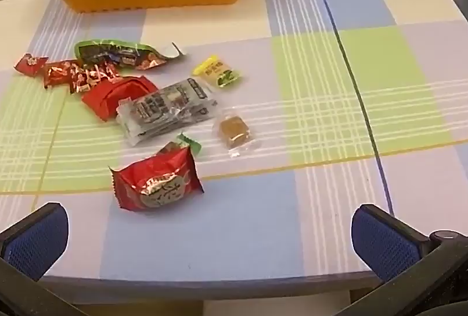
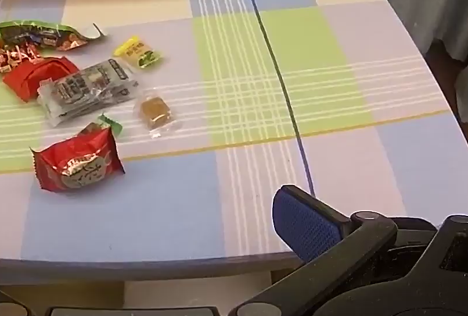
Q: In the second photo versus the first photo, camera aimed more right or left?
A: right
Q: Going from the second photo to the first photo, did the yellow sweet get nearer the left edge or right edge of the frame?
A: right edge
